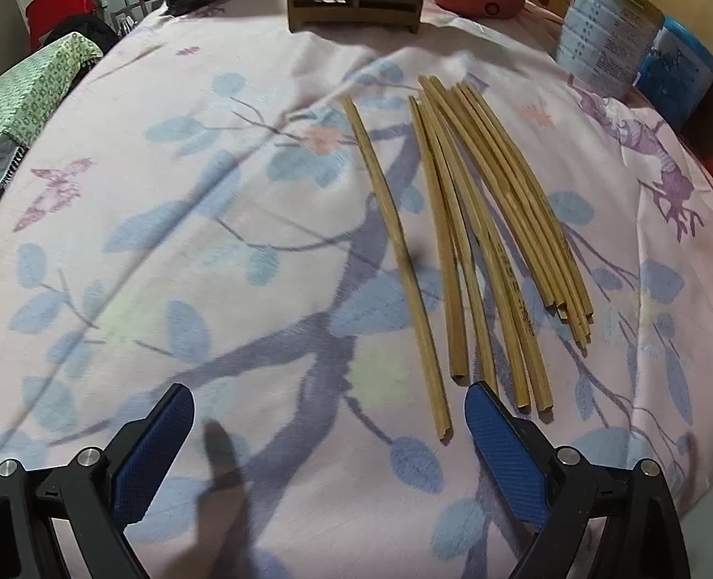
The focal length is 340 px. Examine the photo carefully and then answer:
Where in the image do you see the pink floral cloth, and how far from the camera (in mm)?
(198, 259), 145 mm

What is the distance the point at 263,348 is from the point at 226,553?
8.6 centimetres

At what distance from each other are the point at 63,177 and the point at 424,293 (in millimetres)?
253

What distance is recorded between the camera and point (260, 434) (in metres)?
0.115

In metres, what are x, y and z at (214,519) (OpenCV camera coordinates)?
(-0.051, 0.086, 0.096)

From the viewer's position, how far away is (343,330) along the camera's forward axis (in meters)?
0.137

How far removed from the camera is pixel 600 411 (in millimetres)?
126

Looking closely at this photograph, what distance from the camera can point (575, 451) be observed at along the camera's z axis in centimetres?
6.8

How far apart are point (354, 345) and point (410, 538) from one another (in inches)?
3.22

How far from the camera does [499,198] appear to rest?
0.176 m

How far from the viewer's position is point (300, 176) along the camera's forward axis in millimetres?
173

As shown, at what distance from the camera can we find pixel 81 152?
17.5 cm

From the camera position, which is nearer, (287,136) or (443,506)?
(443,506)

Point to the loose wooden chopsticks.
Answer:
[487,225]

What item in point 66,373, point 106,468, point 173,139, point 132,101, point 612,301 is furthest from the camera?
point 132,101

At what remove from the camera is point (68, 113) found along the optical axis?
0.193m

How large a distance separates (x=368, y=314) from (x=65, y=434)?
0.153 m

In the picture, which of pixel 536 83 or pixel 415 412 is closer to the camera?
pixel 415 412

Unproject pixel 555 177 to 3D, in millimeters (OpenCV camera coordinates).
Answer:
(141, -78, 197)
